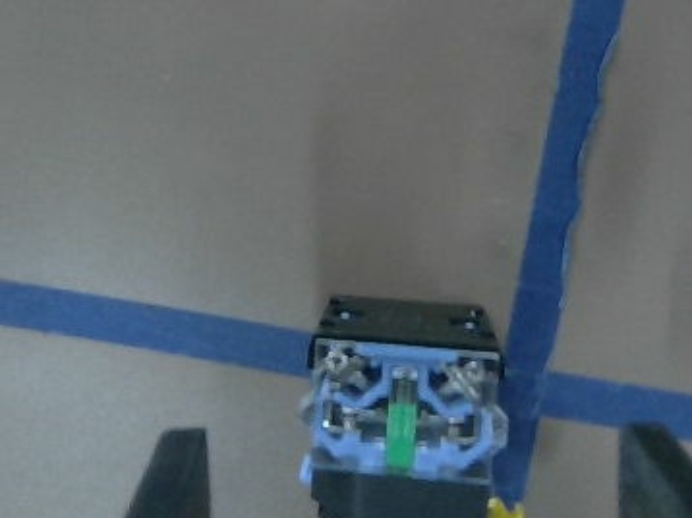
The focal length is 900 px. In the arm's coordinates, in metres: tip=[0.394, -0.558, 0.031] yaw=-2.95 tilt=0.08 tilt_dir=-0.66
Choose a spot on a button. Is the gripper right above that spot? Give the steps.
Button: pixel (403, 422)
Spot straight below the gripper: (411, 465)
Offset right in the image ≈ 0.000 m
Offset up in the image ≈ 0.009 m
Image right, in the arm's axes = (cos(yaw), sin(yaw)) = (cos(-2.95), sin(-2.95)) = (-0.982, -0.190)
Image up, in the arm's axes = (-sin(yaw), cos(yaw)) = (0.190, -0.982)
Move = offset right * image right + offset up * image up = 0.000 * (-0.982, -0.190) + 0.009 * (0.190, -0.982) = (0.002, -0.009) m
Target = tip + move = (0.394, -0.558) + (0.002, -0.009) = (0.396, -0.567) m
Distance to move = sqrt(0.002^2 + (-0.009)^2) = 0.009 m
Lined up (within 0.02 m)? 0.009 < 0.02, so yes
